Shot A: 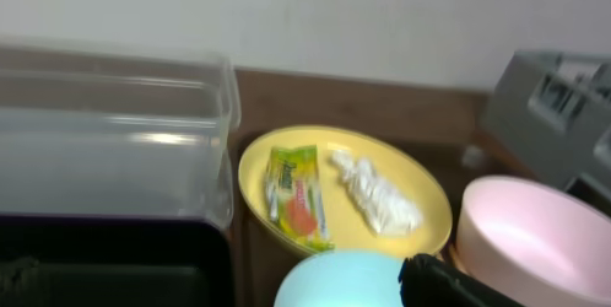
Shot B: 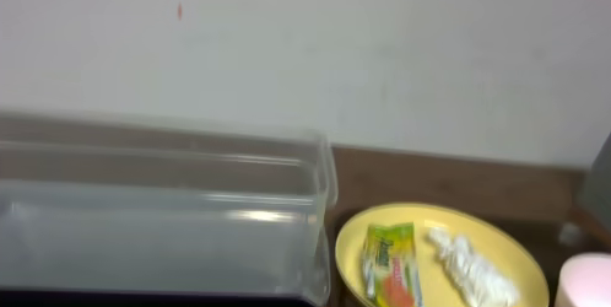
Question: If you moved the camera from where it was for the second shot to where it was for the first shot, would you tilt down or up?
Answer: down

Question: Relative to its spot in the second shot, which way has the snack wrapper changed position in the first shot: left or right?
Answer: left

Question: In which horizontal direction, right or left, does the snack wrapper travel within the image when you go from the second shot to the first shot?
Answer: left

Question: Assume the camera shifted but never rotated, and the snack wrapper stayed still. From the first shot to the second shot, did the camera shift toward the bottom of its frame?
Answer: no

